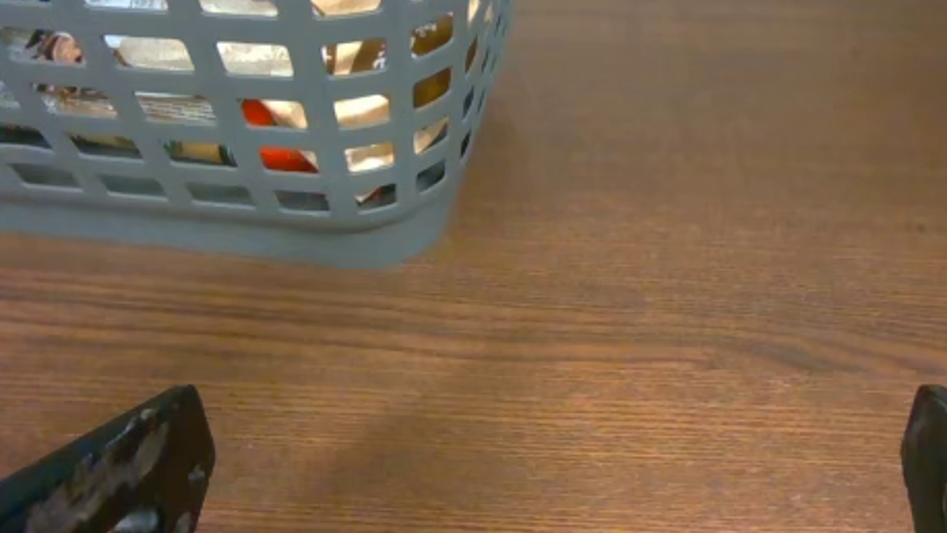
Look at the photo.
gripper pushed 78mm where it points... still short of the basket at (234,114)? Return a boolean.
true

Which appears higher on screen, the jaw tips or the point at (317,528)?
the jaw tips

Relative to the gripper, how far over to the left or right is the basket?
left by 117mm

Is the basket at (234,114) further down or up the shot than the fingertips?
up

